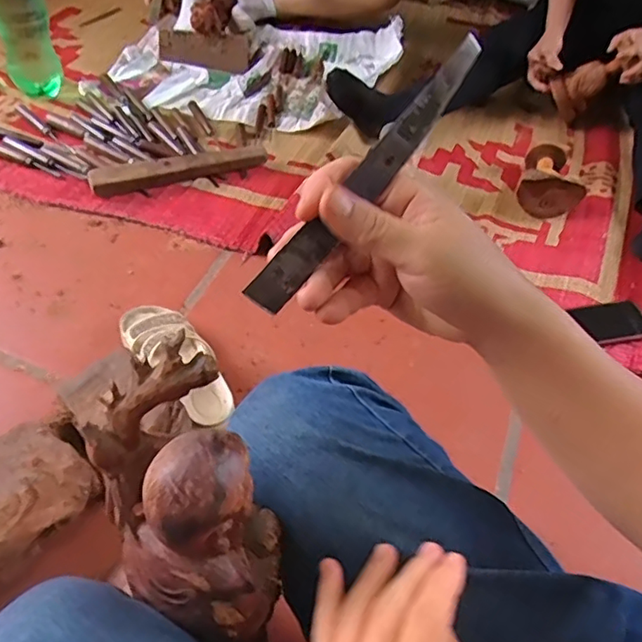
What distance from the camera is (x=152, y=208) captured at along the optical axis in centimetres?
97.1

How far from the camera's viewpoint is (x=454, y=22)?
1619 millimetres

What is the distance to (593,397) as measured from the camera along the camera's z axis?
301 millimetres

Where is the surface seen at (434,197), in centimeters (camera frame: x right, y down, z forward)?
(5.6, -6.1, 27.7)

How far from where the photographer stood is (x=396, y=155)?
0.28 meters

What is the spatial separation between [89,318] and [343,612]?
2.133 feet

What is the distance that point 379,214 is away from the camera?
0.878ft

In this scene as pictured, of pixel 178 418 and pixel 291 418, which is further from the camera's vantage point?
pixel 178 418

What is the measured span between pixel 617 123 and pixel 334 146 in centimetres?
66.5

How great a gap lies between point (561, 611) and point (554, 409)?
141 millimetres

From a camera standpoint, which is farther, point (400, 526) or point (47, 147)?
point (47, 147)

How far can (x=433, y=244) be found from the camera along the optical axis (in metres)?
0.27

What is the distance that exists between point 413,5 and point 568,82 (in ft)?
2.19

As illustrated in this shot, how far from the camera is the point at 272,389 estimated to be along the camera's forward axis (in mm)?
374

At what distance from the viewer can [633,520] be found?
1.066ft

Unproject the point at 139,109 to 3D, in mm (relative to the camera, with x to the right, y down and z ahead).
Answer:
(-367, -427, 1129)

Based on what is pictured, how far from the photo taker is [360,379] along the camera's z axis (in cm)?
39.4

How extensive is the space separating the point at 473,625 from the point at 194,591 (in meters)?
0.17

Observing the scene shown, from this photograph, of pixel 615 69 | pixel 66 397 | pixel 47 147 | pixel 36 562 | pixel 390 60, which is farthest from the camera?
pixel 390 60

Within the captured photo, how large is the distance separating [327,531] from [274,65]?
1220 mm

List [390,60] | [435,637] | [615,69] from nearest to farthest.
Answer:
1. [435,637]
2. [615,69]
3. [390,60]

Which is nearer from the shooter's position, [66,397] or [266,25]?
[66,397]

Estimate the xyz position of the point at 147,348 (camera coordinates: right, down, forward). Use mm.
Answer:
(-228, 36, 735)
